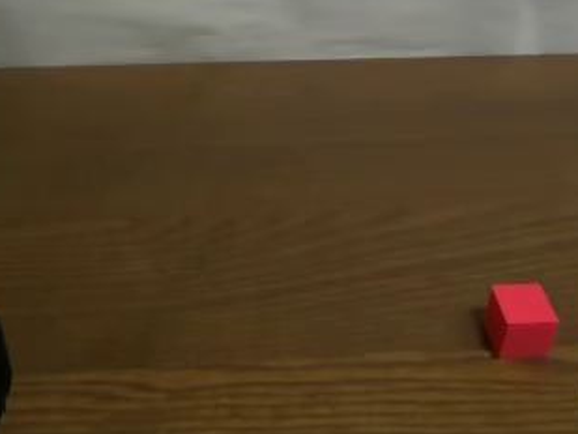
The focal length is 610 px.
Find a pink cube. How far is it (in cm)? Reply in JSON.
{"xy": [520, 322], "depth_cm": 29.6}
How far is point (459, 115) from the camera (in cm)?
53.7
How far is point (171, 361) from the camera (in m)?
0.310
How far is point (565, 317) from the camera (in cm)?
33.1
